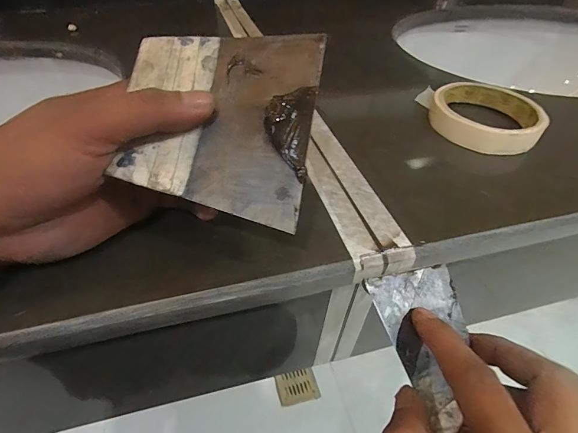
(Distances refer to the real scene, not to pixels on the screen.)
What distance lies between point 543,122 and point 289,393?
860 mm

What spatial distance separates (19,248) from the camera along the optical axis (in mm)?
155

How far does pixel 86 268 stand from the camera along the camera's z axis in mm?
190

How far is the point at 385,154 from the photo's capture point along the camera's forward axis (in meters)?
0.61

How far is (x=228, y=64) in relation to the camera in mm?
178

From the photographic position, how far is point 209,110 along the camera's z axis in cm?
16.3

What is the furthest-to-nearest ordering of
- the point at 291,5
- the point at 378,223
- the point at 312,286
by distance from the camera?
the point at 291,5 → the point at 378,223 → the point at 312,286

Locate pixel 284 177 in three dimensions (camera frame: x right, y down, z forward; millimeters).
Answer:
(-3, -19, 161)

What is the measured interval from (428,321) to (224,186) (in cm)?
13.1

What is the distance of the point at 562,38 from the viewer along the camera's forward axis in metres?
0.62

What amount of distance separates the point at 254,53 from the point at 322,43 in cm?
3.7

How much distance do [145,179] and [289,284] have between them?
0.10 metres

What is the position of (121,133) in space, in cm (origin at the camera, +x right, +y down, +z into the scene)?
(-7.7, -3.8, 14.9)

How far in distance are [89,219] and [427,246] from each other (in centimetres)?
19.7

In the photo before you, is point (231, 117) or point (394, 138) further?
point (394, 138)

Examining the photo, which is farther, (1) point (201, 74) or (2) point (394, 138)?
(2) point (394, 138)

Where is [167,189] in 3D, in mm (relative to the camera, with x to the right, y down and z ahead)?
(-59, -13, 158)

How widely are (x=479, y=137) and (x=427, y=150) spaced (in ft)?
1.16

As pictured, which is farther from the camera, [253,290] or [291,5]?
[291,5]

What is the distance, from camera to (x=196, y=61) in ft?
0.58

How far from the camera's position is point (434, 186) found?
0.63 m

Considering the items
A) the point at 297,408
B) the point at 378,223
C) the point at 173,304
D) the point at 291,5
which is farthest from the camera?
the point at 297,408

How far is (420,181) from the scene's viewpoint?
0.64 metres
